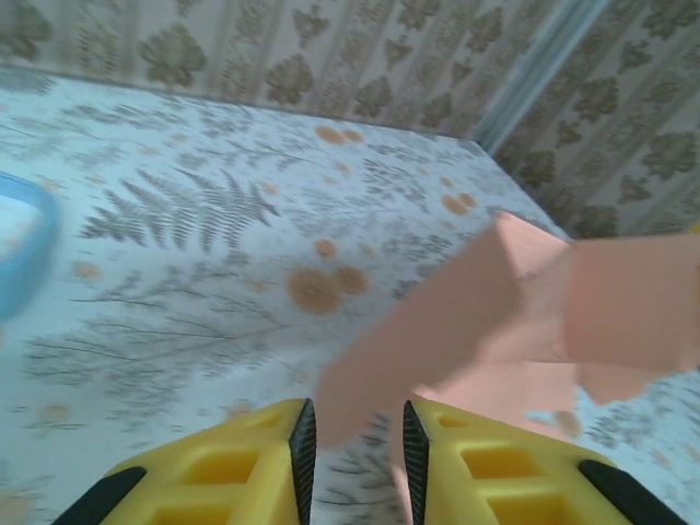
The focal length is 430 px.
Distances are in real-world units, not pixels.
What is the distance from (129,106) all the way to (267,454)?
0.423 meters

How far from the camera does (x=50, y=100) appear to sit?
0.357 m

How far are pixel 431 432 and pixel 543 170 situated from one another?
76.7 centimetres

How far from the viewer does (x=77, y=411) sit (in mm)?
210

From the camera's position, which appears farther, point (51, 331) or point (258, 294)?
point (258, 294)

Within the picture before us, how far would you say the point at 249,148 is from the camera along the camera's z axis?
43.8 cm

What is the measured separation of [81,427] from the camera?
8.13 inches

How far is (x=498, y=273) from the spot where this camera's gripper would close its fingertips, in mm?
60

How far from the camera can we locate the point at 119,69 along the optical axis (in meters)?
0.434

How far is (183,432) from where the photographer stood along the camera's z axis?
0.737ft

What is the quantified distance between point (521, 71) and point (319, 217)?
535 mm

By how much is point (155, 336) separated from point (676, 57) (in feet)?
2.385

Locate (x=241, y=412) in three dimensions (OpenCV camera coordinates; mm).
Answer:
(-65, 87, 246)

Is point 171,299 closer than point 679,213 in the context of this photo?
Yes

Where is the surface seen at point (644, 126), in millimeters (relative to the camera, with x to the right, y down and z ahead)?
(425, -200, 615)

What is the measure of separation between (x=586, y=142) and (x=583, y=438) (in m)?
0.506

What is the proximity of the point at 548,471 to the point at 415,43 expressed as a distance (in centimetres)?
62.5

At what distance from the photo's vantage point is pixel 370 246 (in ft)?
1.344

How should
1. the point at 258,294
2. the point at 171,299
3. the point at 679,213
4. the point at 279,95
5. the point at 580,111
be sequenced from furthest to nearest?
the point at 580,111
the point at 679,213
the point at 279,95
the point at 258,294
the point at 171,299

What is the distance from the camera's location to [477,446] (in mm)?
69

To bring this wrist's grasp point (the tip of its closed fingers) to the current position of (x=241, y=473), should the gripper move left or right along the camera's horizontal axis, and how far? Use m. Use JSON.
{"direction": "left", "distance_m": 0.021}

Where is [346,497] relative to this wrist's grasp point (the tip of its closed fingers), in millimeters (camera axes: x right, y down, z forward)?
(-6, 97, 145)

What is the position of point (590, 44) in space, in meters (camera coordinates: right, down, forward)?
(0.373, -0.346, 0.666)

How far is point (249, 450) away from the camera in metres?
0.069

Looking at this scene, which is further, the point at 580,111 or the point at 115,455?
the point at 580,111

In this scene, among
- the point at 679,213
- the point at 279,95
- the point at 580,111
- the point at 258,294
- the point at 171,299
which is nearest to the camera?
the point at 171,299

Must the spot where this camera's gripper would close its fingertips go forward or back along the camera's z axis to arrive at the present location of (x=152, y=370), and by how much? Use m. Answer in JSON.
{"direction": "forward", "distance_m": 0.146}
